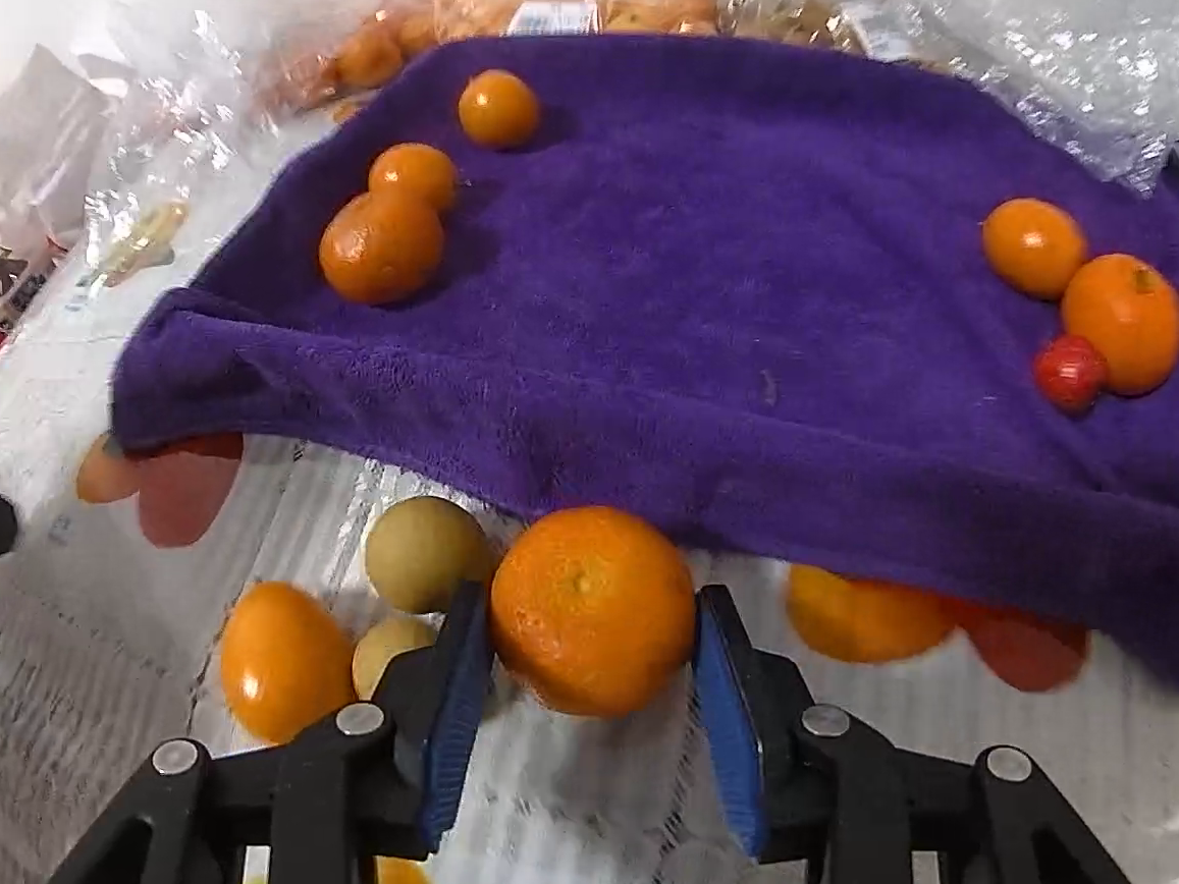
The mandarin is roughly 3.6 centimeters across.
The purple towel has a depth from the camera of 18.5 centimeters.
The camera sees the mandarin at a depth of 10.3 centimeters.
